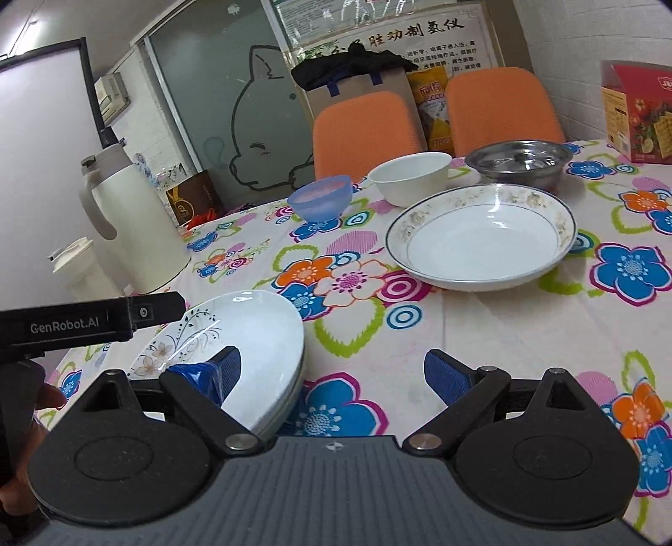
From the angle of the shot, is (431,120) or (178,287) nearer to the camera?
(178,287)

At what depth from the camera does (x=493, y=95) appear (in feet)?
2.54

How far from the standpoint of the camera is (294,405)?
0.655 feet

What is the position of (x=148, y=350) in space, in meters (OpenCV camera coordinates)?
(-0.185, 0.074, 0.262)

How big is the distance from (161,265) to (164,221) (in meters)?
0.08

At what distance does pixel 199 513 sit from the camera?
0.04 meters

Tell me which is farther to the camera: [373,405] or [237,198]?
[237,198]

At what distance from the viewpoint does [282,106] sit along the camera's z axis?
56.56 inches

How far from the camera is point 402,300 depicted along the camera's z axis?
10.11 inches

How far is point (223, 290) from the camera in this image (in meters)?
0.39

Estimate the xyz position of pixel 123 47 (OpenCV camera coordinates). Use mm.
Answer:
(-1365, -1456, 1250)

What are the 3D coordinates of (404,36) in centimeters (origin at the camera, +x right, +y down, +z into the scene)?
(30.3, -105.1, 107.3)

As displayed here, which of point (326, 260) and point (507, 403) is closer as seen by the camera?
point (507, 403)

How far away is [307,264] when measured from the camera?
367 mm

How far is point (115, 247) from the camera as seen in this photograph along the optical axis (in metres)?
0.43

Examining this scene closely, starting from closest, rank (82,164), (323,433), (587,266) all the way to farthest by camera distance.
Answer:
1. (323,433)
2. (587,266)
3. (82,164)

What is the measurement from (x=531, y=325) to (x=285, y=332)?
0.592 ft

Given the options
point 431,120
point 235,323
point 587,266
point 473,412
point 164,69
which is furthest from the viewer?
point 164,69

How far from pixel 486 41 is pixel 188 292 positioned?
1.48m

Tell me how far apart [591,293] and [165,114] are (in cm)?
212.4

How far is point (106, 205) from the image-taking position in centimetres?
39.6

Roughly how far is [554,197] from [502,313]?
5.64 inches

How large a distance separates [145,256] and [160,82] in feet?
5.53
